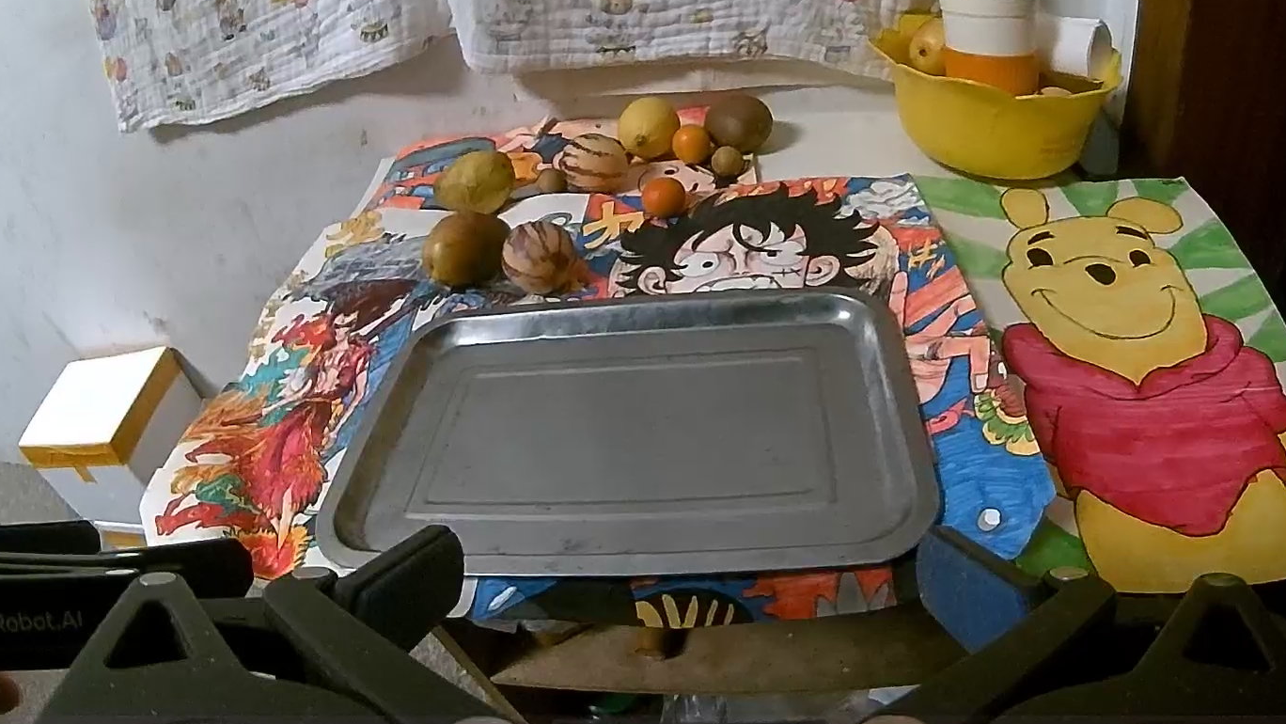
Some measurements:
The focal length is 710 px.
### Would you say the striped fruit at (595,163) is wider than 10 centimetres? True or false?
false

### As the camera sees it, how much left or right, up or down, and forward or back does the striped fruit at (595,163) need to travel to get to the brown kiwi-like fruit at (741,120)? A rough figure will do.
right 12 centimetres / up 5 centimetres / forward 3 centimetres

